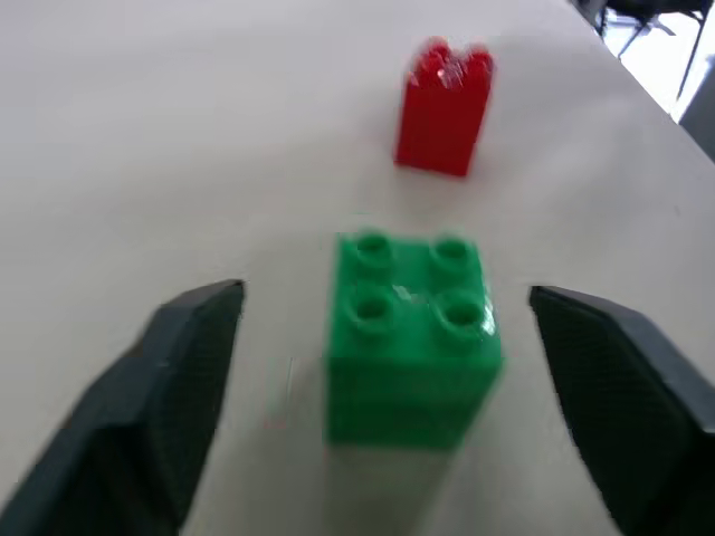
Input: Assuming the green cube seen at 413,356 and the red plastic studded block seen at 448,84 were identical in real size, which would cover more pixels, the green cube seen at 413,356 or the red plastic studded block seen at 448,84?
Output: the green cube
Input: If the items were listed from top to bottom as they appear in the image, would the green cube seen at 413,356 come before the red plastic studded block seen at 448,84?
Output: no
